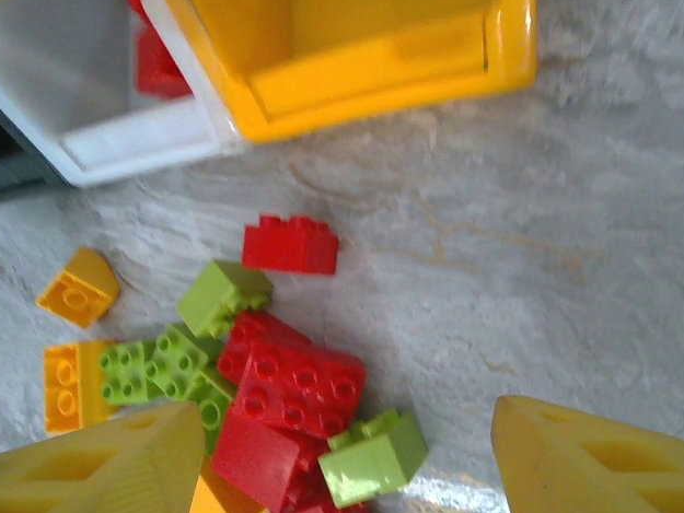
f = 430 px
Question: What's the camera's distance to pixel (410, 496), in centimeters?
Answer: 17.9 cm

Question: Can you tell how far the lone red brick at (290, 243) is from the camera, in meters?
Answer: 0.177 m

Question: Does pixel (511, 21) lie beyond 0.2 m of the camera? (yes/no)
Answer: no

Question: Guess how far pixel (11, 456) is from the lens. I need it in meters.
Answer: 0.068 m

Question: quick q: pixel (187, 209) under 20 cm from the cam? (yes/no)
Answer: no

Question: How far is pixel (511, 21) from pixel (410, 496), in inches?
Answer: 7.2 in

